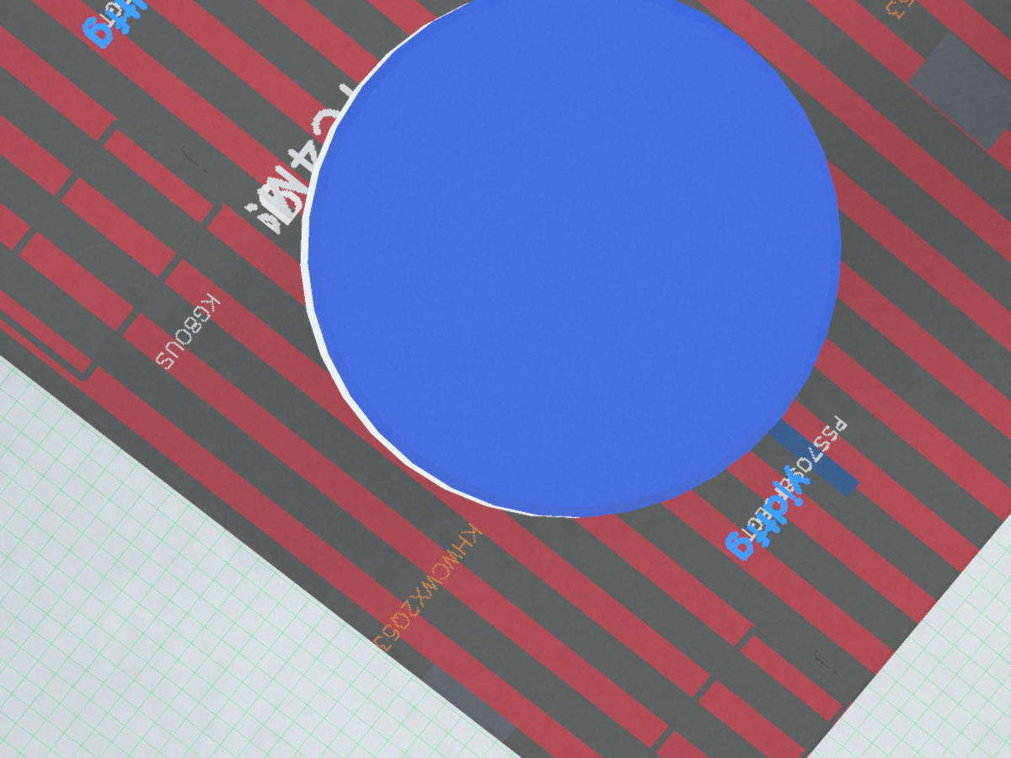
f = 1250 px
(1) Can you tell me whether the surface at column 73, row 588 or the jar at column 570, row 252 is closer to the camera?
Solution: The jar at column 570, row 252
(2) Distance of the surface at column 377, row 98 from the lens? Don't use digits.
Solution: One hundred eighty-six millimetres
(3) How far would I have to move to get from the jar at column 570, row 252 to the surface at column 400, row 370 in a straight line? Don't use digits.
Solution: Thirty-one millimetres
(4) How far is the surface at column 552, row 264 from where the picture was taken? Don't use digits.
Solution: One hundred eighty-eight millimetres
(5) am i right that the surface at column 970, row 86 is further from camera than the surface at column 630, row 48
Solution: Yes
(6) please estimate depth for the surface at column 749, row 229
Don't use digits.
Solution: One hundred eighty-nine millimetres
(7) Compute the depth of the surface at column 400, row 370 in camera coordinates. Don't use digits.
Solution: One hundred eighty-nine millimetres
